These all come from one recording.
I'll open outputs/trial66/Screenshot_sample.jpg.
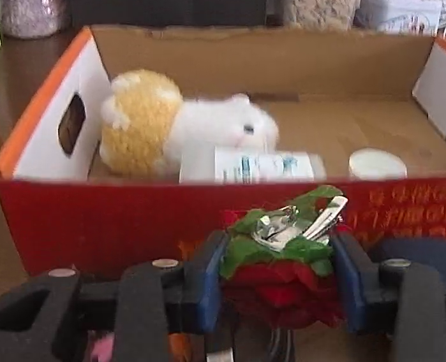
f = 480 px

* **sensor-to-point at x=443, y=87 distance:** 390 millimetres.
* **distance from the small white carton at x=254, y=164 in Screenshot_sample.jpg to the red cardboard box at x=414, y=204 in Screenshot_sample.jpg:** 92 millimetres.
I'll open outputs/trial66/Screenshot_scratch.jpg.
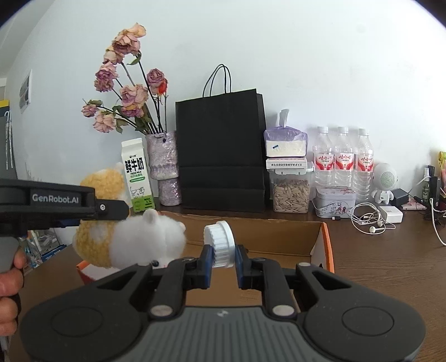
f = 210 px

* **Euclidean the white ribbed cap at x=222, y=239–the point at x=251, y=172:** 419 millimetres.
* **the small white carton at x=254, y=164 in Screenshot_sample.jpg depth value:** 273 millimetres.
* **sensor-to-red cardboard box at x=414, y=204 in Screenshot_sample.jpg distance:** 230 millimetres.
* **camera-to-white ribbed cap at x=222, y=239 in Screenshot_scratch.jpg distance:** 133 millimetres.
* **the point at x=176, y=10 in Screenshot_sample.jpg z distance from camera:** 576 millimetres.
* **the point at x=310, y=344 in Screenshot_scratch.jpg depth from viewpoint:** 40 millimetres.
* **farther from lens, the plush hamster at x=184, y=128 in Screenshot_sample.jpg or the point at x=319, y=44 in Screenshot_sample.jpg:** The point at x=319, y=44 in Screenshot_sample.jpg.
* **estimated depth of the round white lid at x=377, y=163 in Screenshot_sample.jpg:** 324 millimetres.
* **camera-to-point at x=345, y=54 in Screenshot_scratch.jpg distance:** 419 millimetres.
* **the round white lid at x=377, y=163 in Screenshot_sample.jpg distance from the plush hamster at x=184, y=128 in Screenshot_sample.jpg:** 136 millimetres.
